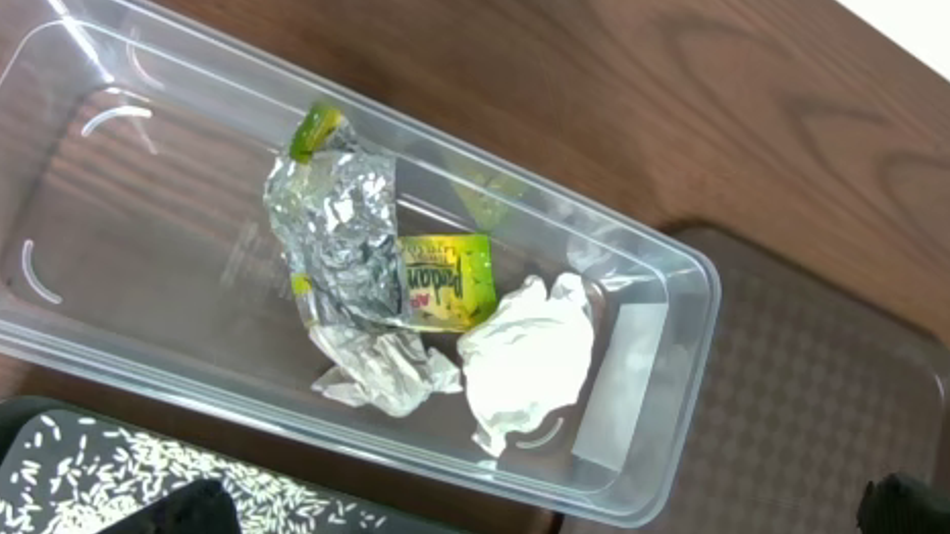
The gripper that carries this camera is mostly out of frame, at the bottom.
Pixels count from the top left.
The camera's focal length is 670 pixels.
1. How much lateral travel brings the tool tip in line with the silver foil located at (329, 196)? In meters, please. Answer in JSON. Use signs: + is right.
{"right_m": -0.089}
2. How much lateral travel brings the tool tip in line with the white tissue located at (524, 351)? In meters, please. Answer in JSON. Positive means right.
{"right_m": -0.011}
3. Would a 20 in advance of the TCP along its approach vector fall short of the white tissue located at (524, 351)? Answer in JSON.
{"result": false}
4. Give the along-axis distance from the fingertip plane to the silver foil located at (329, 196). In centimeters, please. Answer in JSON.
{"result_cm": 19.0}
